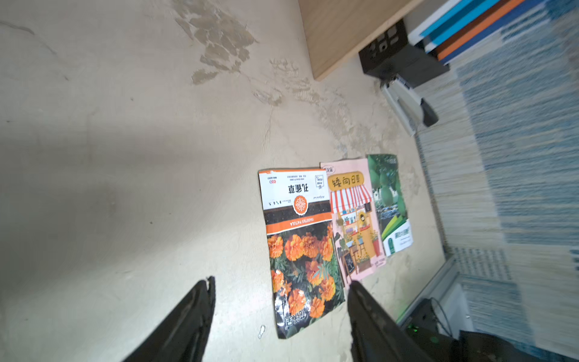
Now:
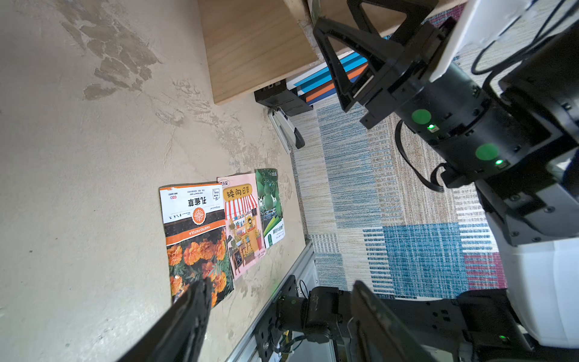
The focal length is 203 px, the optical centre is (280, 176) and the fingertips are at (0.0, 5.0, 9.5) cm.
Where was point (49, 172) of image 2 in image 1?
[165, 151]
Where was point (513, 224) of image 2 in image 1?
out of view
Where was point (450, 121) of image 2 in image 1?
out of view
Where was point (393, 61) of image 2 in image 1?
out of view
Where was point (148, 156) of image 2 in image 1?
[247, 137]
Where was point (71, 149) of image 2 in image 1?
[181, 131]
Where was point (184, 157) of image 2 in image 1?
[283, 139]
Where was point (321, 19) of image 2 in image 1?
out of view
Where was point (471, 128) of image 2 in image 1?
out of view
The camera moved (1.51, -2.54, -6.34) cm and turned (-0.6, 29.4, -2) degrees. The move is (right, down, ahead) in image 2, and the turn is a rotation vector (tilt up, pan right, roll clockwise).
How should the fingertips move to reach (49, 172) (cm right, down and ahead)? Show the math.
Match in image 1: (165, 151)
Lens distortion: small
With the camera's turn undone = (165, 151) rotated by (0.6, -29.4, 2) degrees = (-55, 121)
Shift in x = -55 − 49 = -104 px
Pixels from centre = -55 − 280 = -335 px
Depth = (focal length × move right − pixels from centre × move ahead) ÷ shift = (203 × 1.51 − (-335) × (-6.34)) ÷ (-104) = (306.53 − 2123.9) ÷ (-104) = -1817.37 ÷ (-104) = 17.5 cm
Right of the camera = (x − centre x) × depth ÷ focal length = (49 − 280) × 17.5 ÷ 203 = -19.9 cm
Down from the camera = (y − centre y) × depth ÷ focal length = (172 − 176) × 17.5 ÷ 203 = -0.3 cm
From the fingertips = (right, down, depth) − fingertips = (-19.9, -0.3, 17.5) − (0.0, 5.0, 9.5) = (-19.9, -5.3, 8.0) cm
Would closing now pinch that exact spot? no
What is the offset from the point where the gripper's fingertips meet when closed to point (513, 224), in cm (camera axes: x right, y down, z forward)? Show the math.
Match in image 1: out of view, so can't triangulate
Depth by eye ≈ 18.8 cm
Right of the camera ≈ 21.7 cm
Down from the camera ≈ 4.2 cm
From the fingertips = (right, down, depth) − fingertips = (21.7, 4.2, 18.8) − (0.0, 5.0, 9.5) = (21.7, -0.8, 9.3) cm
Would closing now pinch that exact spot? no
